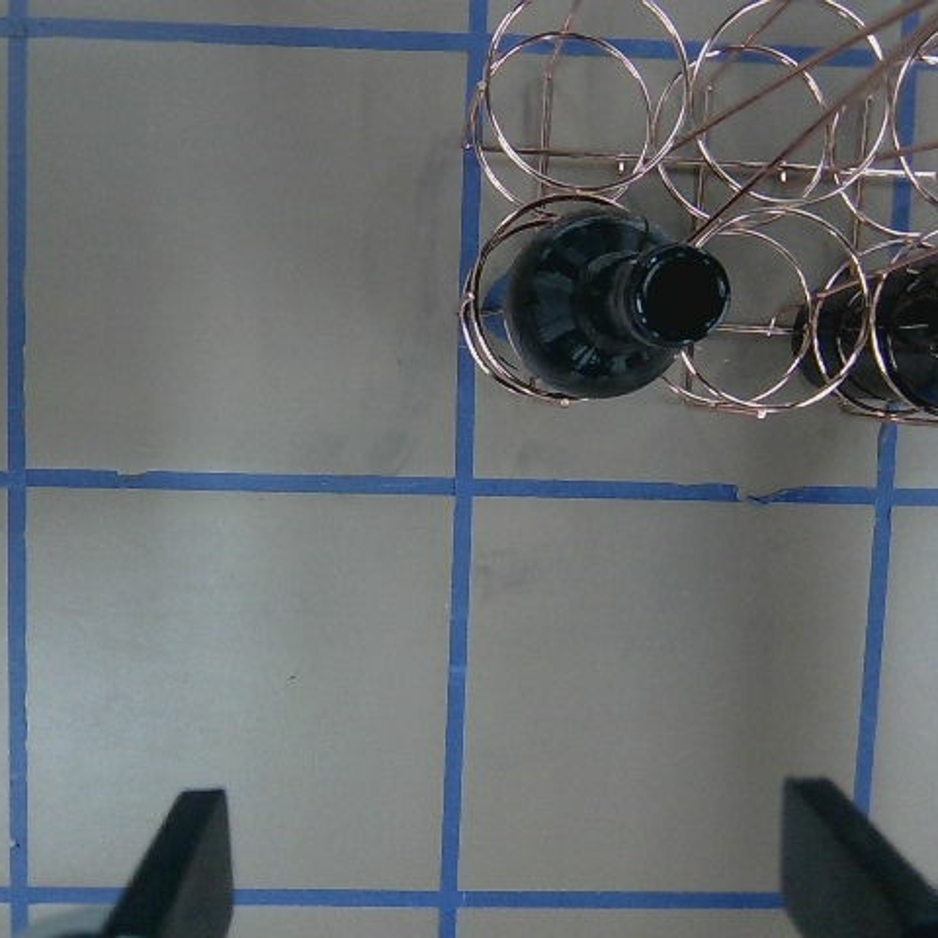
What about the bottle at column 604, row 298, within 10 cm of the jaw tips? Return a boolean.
false

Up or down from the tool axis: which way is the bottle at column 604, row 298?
up

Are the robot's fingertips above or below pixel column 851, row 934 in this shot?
above

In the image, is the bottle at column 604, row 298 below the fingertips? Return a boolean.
false

